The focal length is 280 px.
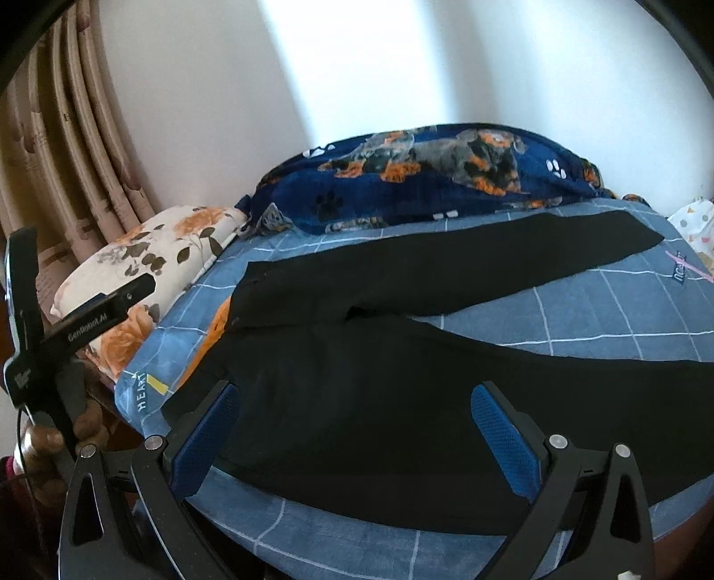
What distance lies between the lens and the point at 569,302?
26.9cm

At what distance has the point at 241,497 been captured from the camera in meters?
0.204

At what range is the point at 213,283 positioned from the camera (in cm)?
55.3

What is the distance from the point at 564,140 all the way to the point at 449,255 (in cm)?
49.7

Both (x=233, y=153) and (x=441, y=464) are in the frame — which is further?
(x=233, y=153)

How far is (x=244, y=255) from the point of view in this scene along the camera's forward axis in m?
0.601

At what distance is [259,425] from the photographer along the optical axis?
0.264 m

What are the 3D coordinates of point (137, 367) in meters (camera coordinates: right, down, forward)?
(-0.434, 0.129, 0.406)

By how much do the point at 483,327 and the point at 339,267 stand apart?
238mm

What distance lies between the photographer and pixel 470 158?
43.0 cm

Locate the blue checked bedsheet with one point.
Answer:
[603,312]

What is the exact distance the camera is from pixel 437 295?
1.105ft

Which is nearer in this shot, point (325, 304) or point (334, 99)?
point (325, 304)

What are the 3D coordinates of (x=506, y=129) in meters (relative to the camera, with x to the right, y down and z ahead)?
(0.332, -0.383, 0.451)

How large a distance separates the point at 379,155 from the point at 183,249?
1.769ft

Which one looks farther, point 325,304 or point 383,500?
point 325,304

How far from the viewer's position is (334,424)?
0.247m

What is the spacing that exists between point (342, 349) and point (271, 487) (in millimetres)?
173
